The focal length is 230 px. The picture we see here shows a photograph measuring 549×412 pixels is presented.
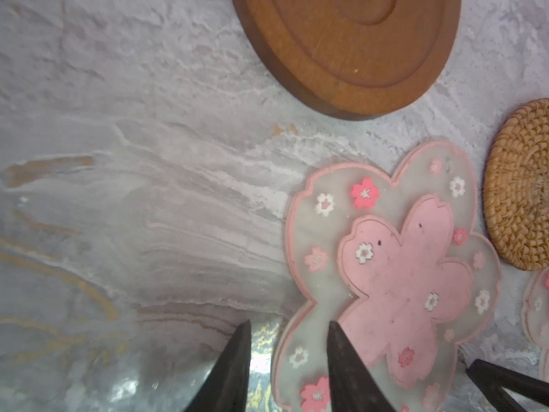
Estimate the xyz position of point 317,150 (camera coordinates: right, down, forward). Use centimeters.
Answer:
(1.9, -2.3, 10.1)

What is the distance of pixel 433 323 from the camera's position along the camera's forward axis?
13.1 centimetres

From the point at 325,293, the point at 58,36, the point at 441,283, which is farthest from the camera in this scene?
the point at 441,283

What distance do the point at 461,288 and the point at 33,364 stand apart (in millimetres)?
201

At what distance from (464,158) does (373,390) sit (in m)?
0.130

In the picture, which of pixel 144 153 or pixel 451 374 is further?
pixel 451 374

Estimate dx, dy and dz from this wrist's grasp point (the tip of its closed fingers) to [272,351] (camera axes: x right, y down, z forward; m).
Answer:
(-0.007, 0.010, 0.006)

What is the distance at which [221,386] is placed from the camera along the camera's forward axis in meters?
0.065

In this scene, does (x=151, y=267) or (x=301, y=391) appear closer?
(x=151, y=267)

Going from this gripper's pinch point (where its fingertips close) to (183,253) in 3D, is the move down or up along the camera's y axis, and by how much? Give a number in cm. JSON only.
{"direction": "up", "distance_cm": 3.3}

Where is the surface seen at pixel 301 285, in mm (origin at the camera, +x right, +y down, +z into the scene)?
(12, 33, 103)

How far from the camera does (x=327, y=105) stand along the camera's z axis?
91mm

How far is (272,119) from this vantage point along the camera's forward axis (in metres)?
0.095

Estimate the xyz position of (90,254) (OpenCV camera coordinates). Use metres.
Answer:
(-0.061, 0.015, 0.082)

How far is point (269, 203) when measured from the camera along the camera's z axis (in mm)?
96

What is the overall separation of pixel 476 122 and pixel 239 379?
0.172m

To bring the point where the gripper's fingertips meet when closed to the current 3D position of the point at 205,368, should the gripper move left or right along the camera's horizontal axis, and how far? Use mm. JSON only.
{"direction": "left", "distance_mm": 34}

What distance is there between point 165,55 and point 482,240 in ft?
0.629

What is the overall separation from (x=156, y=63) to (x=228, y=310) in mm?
89

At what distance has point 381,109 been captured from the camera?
0.317ft

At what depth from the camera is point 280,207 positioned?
0.321 feet

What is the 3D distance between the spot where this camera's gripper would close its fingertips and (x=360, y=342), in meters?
0.044

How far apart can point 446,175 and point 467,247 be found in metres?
0.046

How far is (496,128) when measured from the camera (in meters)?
0.134

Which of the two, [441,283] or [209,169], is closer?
[209,169]

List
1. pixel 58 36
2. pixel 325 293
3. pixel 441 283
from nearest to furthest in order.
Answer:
1. pixel 58 36
2. pixel 325 293
3. pixel 441 283

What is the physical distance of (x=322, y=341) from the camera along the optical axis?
108 millimetres
